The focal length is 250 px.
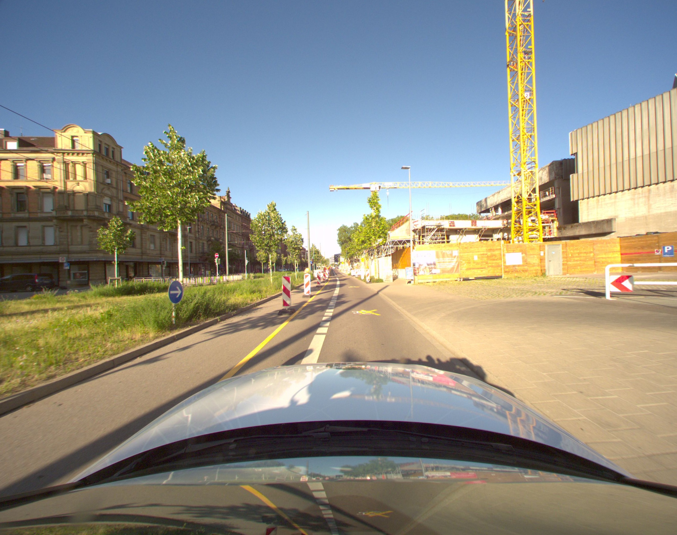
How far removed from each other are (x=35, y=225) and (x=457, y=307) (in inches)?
1839

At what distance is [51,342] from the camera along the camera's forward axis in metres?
4.90

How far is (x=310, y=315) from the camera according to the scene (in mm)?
7838

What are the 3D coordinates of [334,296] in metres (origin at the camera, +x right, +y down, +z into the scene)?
(-0.47, 1.55, 12.92)

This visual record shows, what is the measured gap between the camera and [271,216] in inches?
689

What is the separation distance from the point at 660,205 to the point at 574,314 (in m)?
34.0

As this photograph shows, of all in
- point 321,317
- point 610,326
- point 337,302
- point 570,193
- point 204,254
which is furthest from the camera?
point 204,254

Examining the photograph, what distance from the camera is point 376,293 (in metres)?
14.4

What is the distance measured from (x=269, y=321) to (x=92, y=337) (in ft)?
12.0

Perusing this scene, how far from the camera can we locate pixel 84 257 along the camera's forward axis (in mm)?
30789

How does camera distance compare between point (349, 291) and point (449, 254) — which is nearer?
point (349, 291)

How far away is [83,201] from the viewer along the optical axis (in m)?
31.0

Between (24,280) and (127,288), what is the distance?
20909 millimetres

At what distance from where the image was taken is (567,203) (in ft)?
121

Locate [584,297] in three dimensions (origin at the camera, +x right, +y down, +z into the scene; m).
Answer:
(7.87, 1.03, 8.27)

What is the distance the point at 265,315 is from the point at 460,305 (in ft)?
21.1

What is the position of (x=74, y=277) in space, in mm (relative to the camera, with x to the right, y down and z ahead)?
(-32572, 1373, 30720)

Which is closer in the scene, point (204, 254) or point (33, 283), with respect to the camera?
point (33, 283)

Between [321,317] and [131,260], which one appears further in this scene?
[131,260]

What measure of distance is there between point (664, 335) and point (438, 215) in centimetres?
3358

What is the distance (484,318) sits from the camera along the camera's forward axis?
6.40 meters

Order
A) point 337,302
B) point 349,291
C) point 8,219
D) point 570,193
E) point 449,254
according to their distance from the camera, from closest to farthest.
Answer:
point 337,302 < point 349,291 < point 449,254 < point 8,219 < point 570,193

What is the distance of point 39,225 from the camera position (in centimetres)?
3042
